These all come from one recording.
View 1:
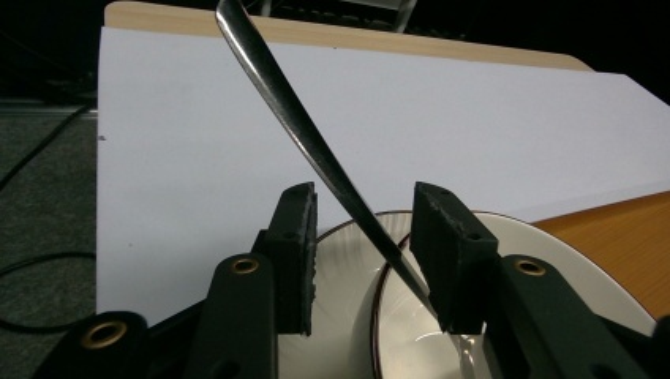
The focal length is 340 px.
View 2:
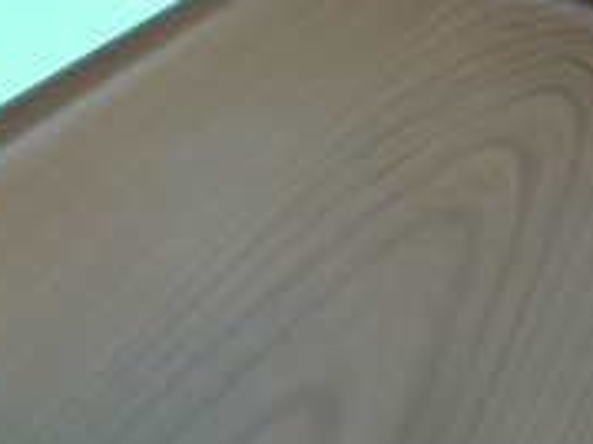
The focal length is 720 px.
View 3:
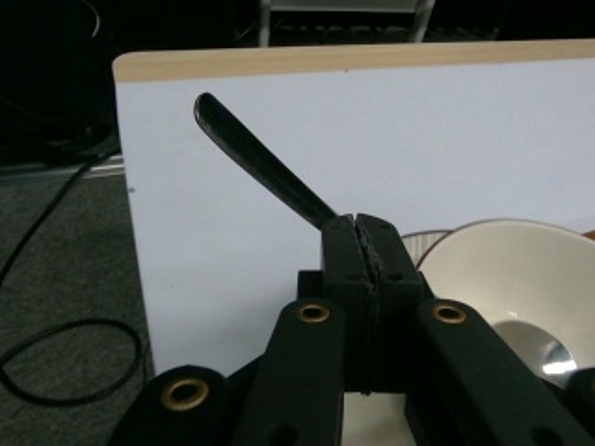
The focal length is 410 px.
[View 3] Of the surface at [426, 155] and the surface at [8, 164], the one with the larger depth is the surface at [8, 164].
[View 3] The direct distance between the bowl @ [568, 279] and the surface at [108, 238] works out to 1.10 metres.
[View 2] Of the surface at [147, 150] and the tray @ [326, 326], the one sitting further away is the surface at [147, 150].
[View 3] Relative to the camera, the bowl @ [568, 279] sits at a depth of 0.16 metres.
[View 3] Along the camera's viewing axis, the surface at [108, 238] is 1.07 metres out.
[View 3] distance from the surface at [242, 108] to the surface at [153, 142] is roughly 0.08 metres
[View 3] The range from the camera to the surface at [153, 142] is 0.29 metres.
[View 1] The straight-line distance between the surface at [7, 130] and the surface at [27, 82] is 0.17 metres.
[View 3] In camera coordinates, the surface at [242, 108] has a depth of 0.33 metres.
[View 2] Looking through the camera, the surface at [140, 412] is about 0.18 metres away.
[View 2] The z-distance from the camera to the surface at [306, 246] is 0.22 metres.
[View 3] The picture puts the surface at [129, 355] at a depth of 0.87 metres.
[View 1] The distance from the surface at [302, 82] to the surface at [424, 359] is 0.23 metres.
